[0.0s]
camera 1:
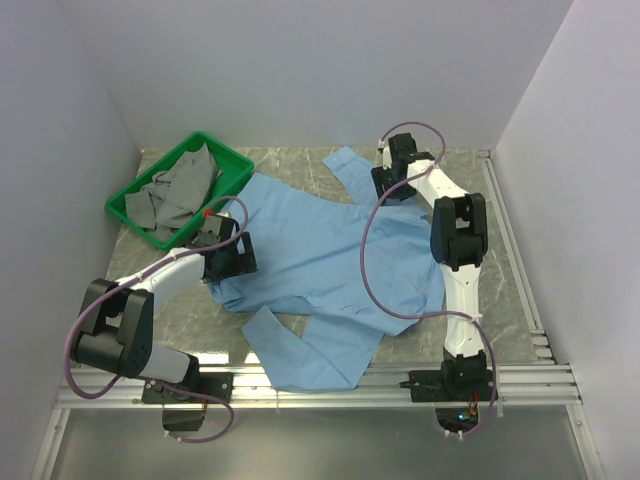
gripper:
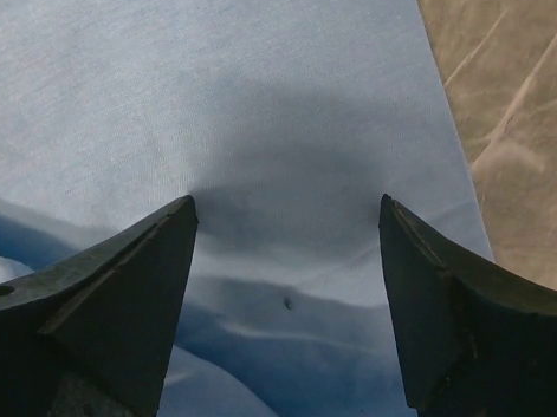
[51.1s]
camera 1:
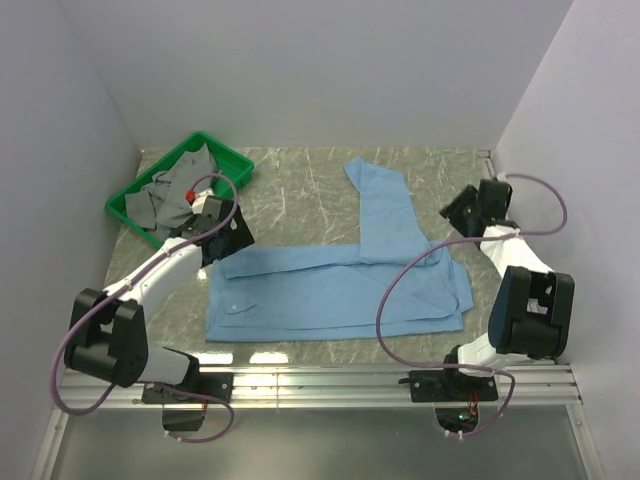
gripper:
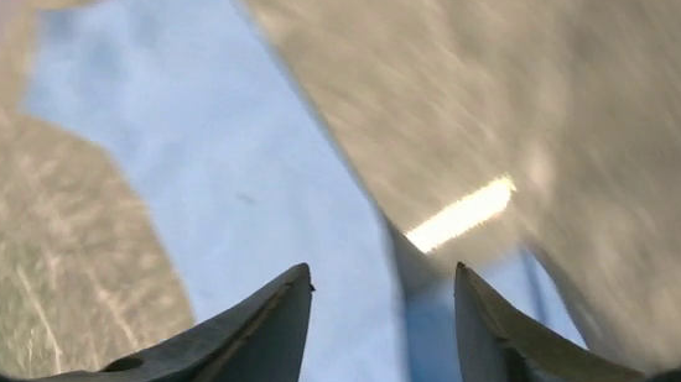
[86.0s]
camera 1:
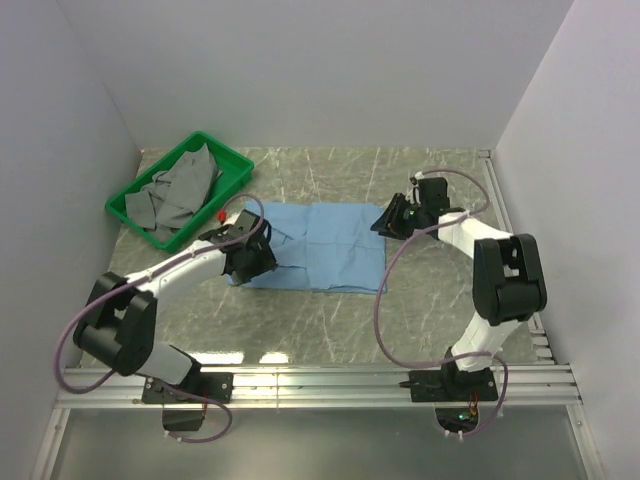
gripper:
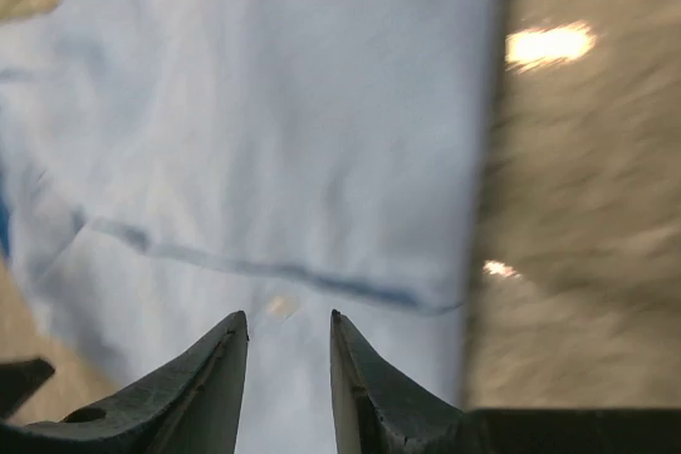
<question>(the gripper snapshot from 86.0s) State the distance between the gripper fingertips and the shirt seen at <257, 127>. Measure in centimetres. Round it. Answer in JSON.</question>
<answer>{"value_cm": 10}</answer>
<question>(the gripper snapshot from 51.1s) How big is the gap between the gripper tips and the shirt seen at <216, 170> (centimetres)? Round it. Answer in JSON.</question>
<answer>{"value_cm": 21}</answer>
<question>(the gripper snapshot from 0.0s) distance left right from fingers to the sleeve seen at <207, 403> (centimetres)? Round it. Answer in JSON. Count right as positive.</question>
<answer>{"right_cm": -3}</answer>
